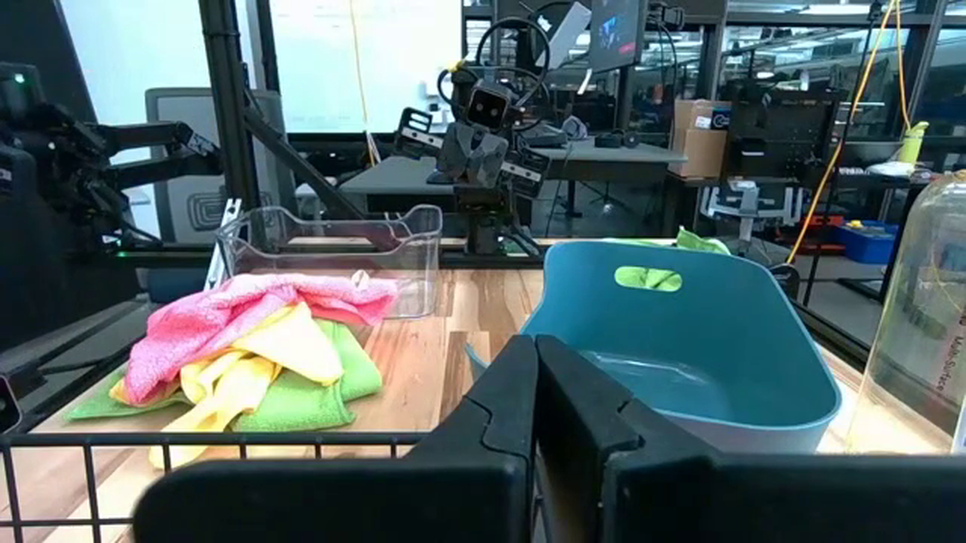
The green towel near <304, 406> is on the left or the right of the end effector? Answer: Left, no doubt.
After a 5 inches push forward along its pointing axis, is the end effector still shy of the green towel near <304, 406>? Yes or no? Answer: Yes.
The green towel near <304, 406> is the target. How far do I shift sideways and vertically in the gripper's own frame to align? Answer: Move the gripper 6.3 inches to the left and 7.1 inches down.
